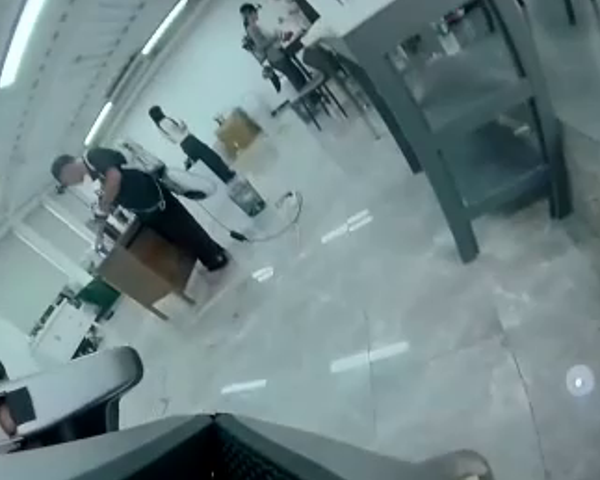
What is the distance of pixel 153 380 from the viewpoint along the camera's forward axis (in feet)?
5.17

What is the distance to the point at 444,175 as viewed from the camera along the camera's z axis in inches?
30.38

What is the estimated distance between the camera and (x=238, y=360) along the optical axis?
1.25 m

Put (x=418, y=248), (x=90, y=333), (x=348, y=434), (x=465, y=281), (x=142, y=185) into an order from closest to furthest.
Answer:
(x=348, y=434) → (x=465, y=281) → (x=418, y=248) → (x=142, y=185) → (x=90, y=333)

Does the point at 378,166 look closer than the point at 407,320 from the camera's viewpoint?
No

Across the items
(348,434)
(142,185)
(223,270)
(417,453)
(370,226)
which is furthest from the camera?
(223,270)

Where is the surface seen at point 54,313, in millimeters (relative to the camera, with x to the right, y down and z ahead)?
(-3775, 1094, 3191)

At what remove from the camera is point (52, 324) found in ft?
10.11

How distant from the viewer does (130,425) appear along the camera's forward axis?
1.32 meters

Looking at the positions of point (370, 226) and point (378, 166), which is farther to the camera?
point (378, 166)

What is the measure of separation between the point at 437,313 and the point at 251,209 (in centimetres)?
186.9

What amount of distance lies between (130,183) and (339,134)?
1766 millimetres

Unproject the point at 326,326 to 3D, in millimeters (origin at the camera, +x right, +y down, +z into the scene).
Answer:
(111, 336, 1101)

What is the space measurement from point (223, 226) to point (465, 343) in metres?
2.47

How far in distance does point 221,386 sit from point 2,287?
4.66m

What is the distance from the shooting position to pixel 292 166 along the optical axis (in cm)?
272.4

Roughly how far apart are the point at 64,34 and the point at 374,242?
12.285 ft

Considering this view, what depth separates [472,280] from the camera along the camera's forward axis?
0.87 m

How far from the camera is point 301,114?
11.425ft

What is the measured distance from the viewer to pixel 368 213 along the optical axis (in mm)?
1465

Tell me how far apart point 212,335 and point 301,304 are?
64.4 cm

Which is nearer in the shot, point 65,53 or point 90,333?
point 65,53

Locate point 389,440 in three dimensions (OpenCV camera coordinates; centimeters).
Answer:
(27.0, 51.9, 66.4)
